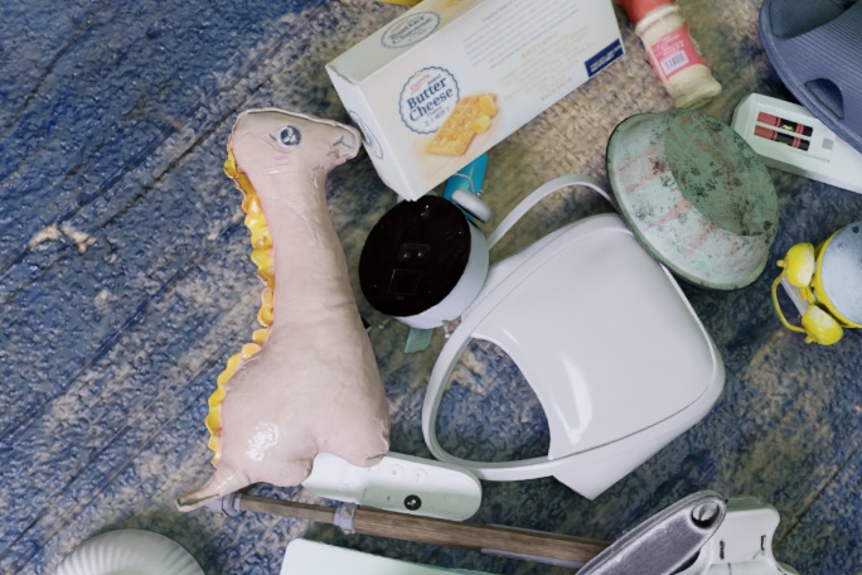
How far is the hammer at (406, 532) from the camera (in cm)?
82.0
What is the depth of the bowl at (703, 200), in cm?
86.0
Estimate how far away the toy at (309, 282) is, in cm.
80.0
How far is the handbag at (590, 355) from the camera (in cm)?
86.8
